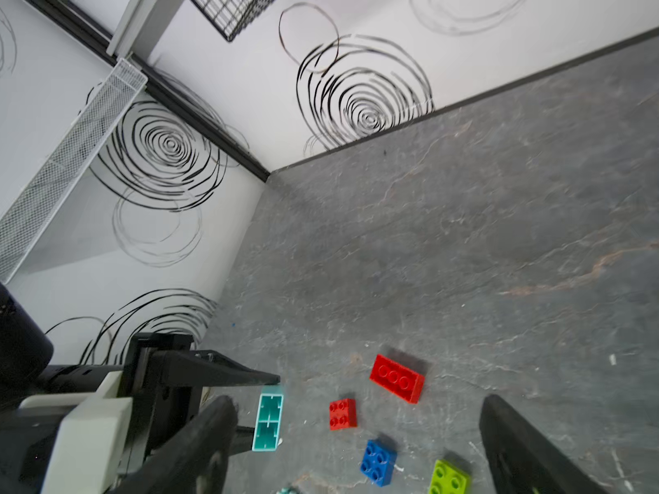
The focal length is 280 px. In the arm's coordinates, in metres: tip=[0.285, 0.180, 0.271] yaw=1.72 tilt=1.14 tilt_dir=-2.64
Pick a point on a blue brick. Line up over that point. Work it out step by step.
Blue brick: pixel (377, 467)
Spot straight below the gripper: (519, 423)
Offset right in the image ≈ -0.155 m
Offset up in the image ≈ -0.040 m
Image right, in the arm's axes = (cos(yaw), sin(yaw)) = (cos(1.72), sin(1.72)) = (-0.149, 0.989)
Image up, in the arm's axes = (-sin(yaw), cos(yaw)) = (-0.989, -0.149)
Move = offset right · image right + offset up · image up = -0.155 · (-0.149, 0.989) + (-0.040) · (-0.989, -0.149) = (0.063, -0.147) m
Target = tip + move = (0.285, 0.180) + (0.063, -0.147) = (0.348, 0.033) m
Distance to move = √(0.063² + (-0.147)²) = 0.160 m
Already lined up (within 0.02 m)? 0.160 ≥ 0.02, so no
